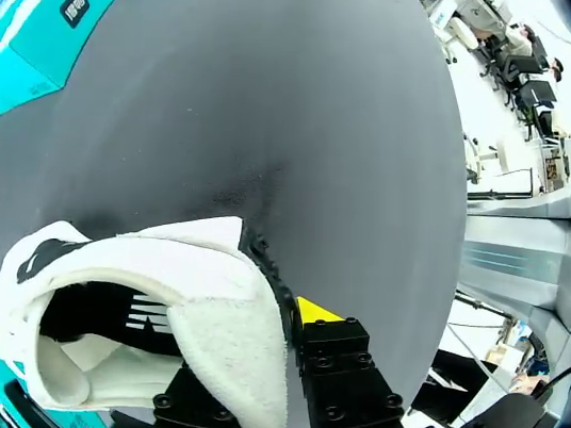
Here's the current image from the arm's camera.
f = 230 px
Of the point at (460, 197) and the point at (255, 58), the more remote from the camera is the point at (460, 197).
Of the point at (462, 159) and the point at (247, 141), the more remote from the camera is the point at (462, 159).
Of the point at (296, 231) and the point at (93, 272), the more remote from the camera is the point at (296, 231).
The camera sees the point at (443, 302) at a depth of 0.299m.
The vector from the point at (462, 159) to the point at (93, 272) has a length of 0.475m.
